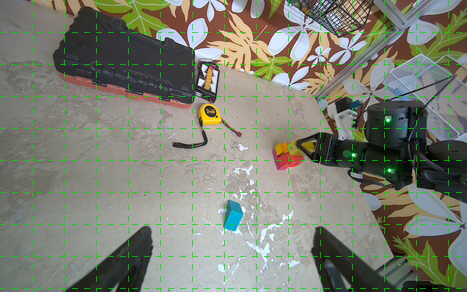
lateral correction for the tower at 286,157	6 inches right
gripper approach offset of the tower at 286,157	14 inches
